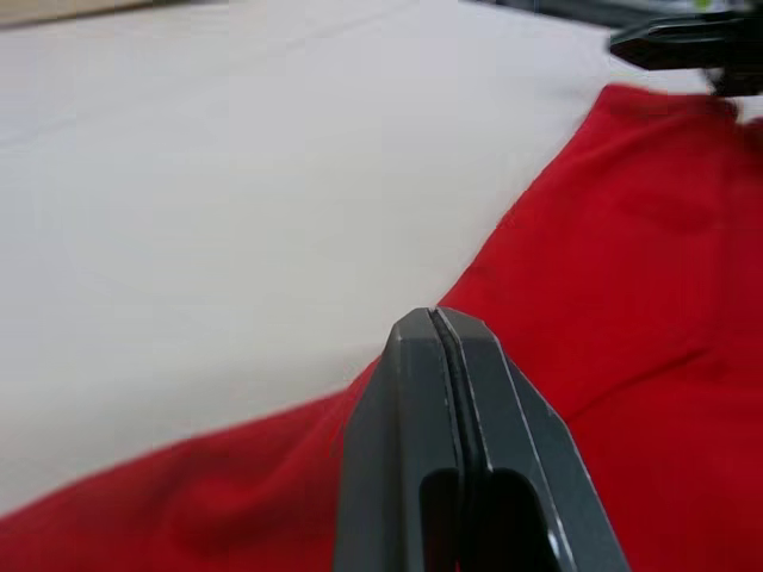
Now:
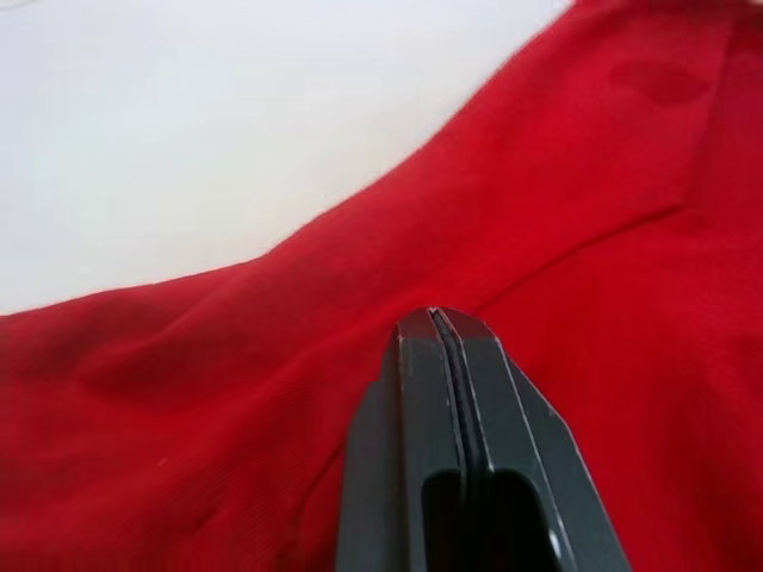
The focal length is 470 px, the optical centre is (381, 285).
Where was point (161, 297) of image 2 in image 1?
[238, 452]
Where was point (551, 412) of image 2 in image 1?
on the gripper
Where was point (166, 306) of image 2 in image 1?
[242, 462]
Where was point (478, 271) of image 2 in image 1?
hidden
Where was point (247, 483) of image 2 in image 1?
out of view
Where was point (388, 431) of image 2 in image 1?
on the gripper
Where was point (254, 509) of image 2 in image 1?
out of view
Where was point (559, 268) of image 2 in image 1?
[603, 424]
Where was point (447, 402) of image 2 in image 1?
on the gripper
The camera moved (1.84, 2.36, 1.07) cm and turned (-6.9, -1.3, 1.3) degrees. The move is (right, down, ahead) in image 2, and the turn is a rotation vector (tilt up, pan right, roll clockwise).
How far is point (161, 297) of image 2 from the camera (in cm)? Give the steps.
In image 1: (238, 452)
Lens distortion: small
Corrected for the turn = (238, 452) rotated by (6.9, 1.3, -1.3) degrees = (257, 393)
Shift in x = 257 - 161 = 96 px
Pixels from centre = 257 - 381 = -124 px
Depth = (focal length · move right - pixels from centre · move ahead) / shift = (470 · 1.84 - (-124) · 1.07) / 96 = (864.8 - (-132.68)) / 96 = 997.48 / 96 = 10.4 cm
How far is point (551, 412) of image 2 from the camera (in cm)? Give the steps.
In image 1: it moves with the camera, so can't triangulate
Depth by eye ≈ 6.5 cm
